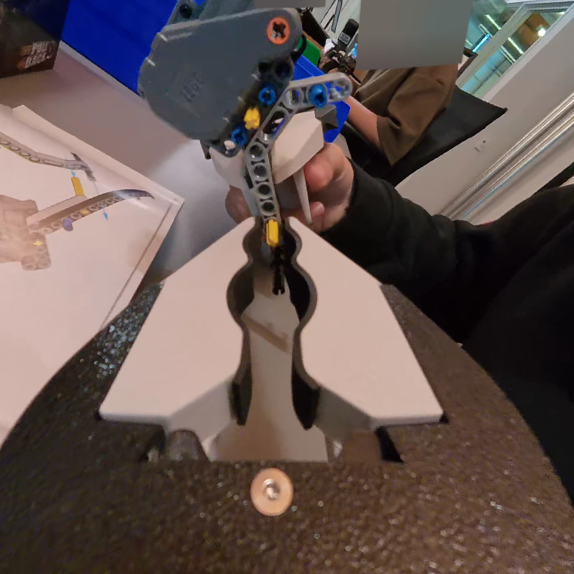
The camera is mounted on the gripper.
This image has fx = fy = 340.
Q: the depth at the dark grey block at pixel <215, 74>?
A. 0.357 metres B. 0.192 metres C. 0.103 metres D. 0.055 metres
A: C
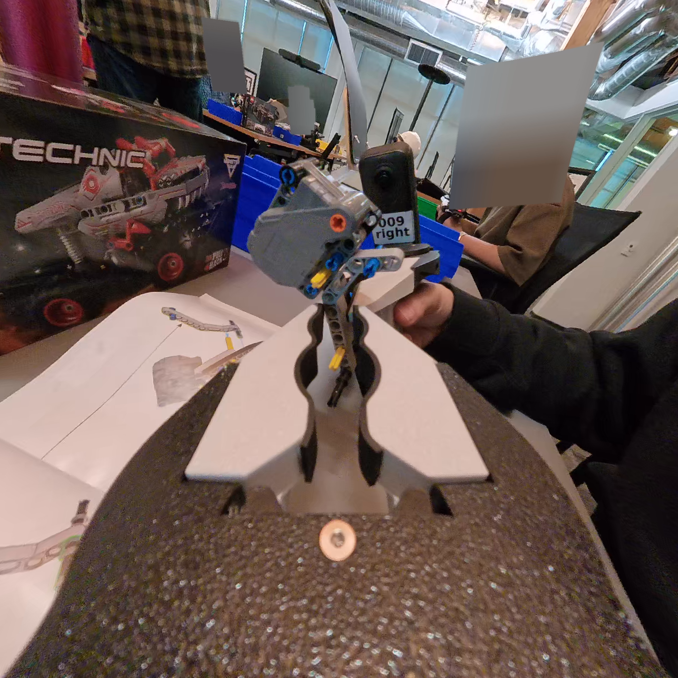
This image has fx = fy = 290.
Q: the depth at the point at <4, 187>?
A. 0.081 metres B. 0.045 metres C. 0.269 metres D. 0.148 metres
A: D
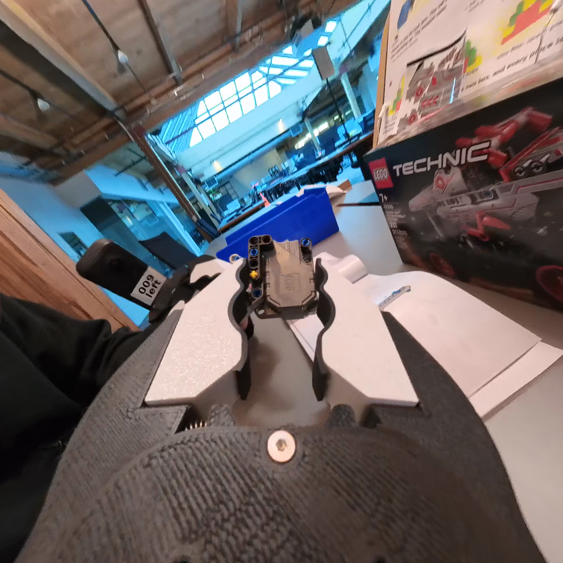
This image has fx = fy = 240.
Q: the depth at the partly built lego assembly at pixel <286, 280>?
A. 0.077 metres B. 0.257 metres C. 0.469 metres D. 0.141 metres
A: D
